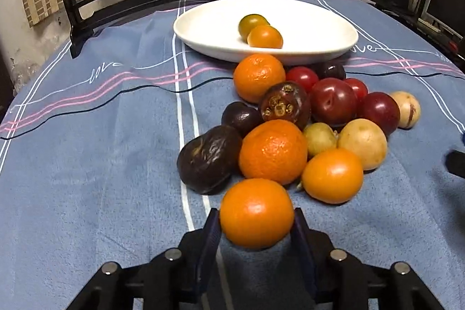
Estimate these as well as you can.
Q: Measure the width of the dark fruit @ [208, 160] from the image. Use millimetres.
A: 31
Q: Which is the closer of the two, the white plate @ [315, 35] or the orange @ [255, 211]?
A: orange
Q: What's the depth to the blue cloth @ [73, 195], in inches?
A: 5.2
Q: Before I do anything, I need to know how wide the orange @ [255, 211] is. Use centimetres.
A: 3.6
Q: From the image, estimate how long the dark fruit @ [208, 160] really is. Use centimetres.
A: 4.5
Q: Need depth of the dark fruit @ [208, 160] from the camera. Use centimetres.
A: 12.2
